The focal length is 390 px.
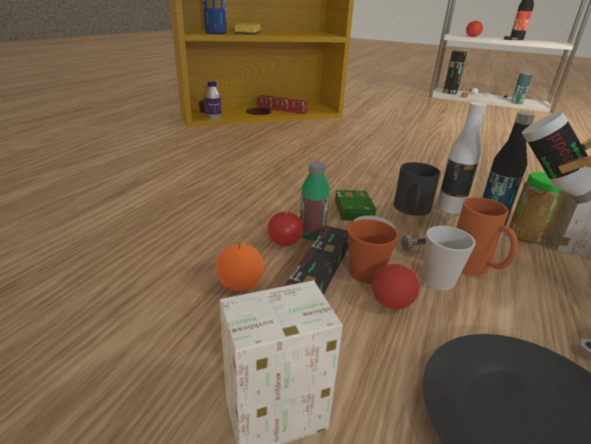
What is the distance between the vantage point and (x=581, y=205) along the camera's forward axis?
698mm

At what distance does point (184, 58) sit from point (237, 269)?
0.92m

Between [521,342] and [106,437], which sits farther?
[521,342]

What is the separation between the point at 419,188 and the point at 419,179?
0.03m

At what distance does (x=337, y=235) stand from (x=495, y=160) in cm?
35.7

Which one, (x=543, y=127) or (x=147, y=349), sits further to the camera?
(x=543, y=127)

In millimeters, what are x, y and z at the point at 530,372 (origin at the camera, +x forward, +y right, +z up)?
(491, 292, -187)

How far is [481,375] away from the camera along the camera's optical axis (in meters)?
0.49

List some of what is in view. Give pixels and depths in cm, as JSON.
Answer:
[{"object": "bottle", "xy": [558, 152], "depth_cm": 59.0}, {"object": "box", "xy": [354, 204], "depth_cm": 82.2}, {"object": "mug", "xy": [416, 188], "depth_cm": 82.2}]

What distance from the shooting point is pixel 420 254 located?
720mm

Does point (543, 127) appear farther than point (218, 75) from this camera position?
No

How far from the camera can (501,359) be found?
0.50 m

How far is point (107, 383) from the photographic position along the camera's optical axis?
18.02 inches

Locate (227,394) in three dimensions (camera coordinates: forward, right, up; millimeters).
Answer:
(416, -71, -181)

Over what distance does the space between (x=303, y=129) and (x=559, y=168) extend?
0.89m

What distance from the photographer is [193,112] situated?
4.697ft

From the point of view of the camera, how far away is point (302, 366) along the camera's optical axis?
35.5 cm

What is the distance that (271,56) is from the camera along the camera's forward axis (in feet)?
4.93
